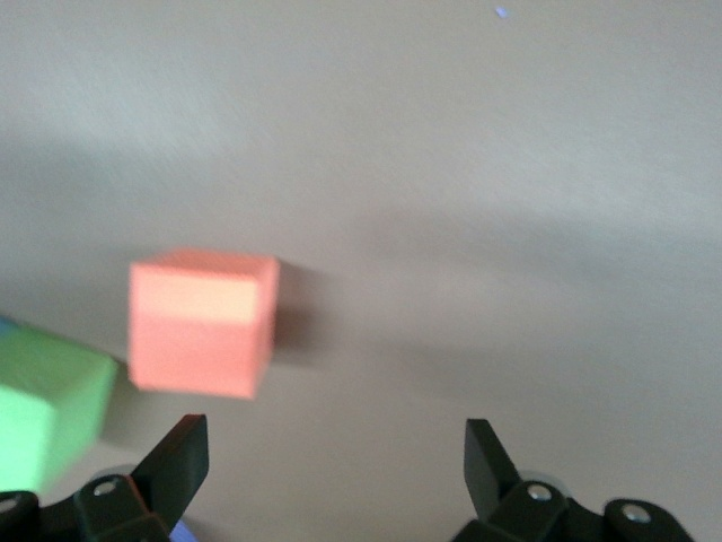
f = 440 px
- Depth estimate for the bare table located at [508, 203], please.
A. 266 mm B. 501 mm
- A
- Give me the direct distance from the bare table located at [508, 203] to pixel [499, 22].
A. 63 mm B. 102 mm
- B
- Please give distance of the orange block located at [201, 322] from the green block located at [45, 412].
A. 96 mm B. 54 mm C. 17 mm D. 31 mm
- A
